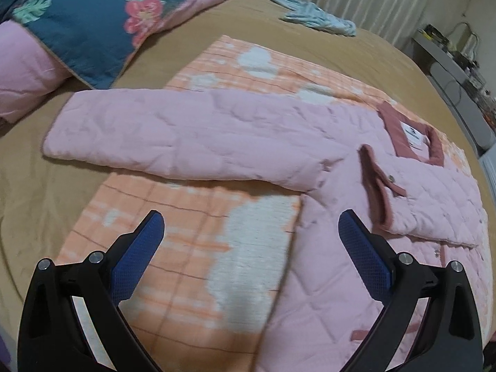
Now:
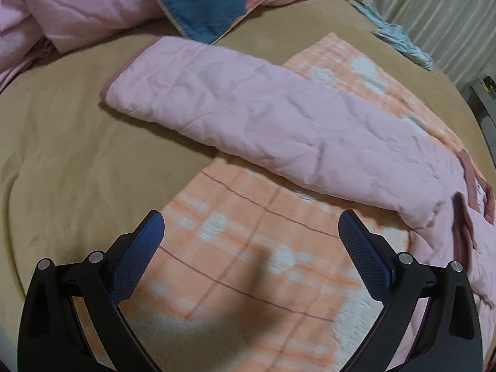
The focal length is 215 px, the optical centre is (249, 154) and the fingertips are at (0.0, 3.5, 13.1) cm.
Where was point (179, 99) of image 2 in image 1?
[82, 140]
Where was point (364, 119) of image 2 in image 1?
[230, 109]
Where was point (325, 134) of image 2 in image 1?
[184, 134]
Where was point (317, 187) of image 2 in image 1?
[175, 175]
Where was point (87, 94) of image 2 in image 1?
[33, 151]
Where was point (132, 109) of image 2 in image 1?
[59, 155]
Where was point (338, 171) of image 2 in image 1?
[188, 160]
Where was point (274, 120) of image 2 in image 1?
[140, 135]
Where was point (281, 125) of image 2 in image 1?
[143, 138]
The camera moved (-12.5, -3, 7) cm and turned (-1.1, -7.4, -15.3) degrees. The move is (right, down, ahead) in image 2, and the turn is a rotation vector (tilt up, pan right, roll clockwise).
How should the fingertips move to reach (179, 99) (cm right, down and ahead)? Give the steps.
Match in image 1: (82, 140)
Lens distortion: too large to triangulate
Estimated depth ≈ 20.0 cm
Right of the camera ≈ -7.0 cm
Down from the camera ≈ -5.4 cm
From the fingertips = (right, down, depth) - fingertips = (-7.0, -5.4, 20.0) - (0.0, 3.5, 13.1) = (-7.0, -8.9, 6.9) cm
Is that point where the fingertips would close? no
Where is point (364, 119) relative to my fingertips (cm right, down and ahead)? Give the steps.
Match in image 1: (230, 109)
Lens distortion: too large to triangulate
Estimated depth ≈ 26.2 cm
Right of the camera ≈ 15.8 cm
Down from the camera ≈ -4.7 cm
From the fingertips = (right, down, depth) - fingertips = (15.8, -4.7, 26.2) - (0.0, 3.5, 13.1) = (15.8, -8.2, 13.1) cm
Is that point where the fingertips would close? no
